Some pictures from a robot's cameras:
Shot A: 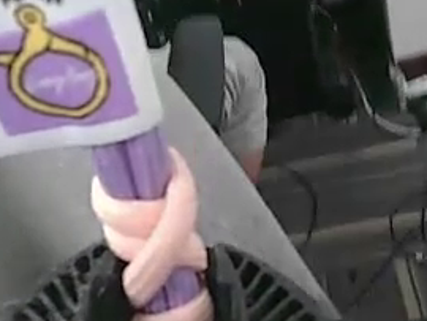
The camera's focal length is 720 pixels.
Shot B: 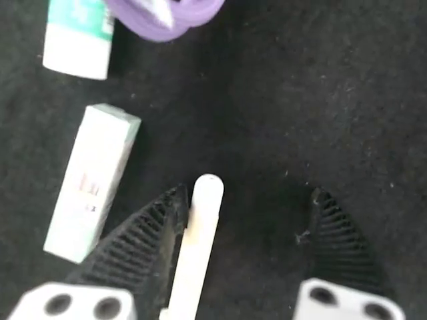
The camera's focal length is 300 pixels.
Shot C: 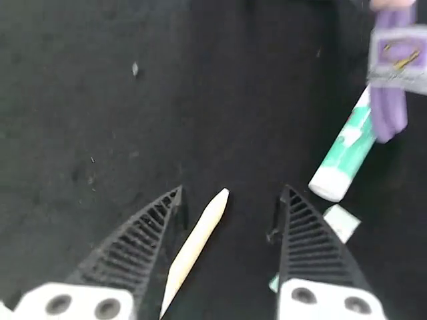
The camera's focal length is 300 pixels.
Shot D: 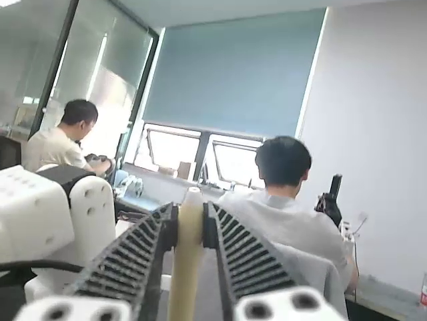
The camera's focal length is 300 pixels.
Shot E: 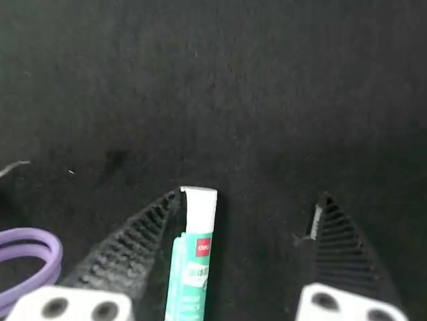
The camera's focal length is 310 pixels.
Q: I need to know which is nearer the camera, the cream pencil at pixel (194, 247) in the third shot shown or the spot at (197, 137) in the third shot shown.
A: The cream pencil at pixel (194, 247) in the third shot shown.
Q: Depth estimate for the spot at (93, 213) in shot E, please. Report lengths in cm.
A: 19.1 centimeters.
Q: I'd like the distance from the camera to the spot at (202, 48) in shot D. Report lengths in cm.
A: 280.1 centimeters.
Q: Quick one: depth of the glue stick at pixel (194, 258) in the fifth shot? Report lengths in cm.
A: 15.1 centimeters.
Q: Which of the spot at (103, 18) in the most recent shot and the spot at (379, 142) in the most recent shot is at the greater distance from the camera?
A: The spot at (103, 18) in the most recent shot.
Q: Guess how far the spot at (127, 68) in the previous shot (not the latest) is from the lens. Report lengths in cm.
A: 302.8 centimeters.
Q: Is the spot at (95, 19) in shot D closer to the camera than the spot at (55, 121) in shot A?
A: No.
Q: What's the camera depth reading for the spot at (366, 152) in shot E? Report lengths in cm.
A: 15.1 centimeters.
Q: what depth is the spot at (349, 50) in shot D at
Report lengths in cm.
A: 206.3 centimeters.
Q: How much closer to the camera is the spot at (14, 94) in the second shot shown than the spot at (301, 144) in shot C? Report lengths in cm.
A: 8.3 centimeters.
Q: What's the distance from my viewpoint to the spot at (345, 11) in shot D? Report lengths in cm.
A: 212.7 centimeters.
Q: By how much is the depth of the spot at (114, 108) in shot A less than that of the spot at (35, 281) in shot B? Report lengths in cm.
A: 4.2 centimeters.
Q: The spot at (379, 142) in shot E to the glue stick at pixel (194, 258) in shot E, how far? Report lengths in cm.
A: 10.6 centimeters.
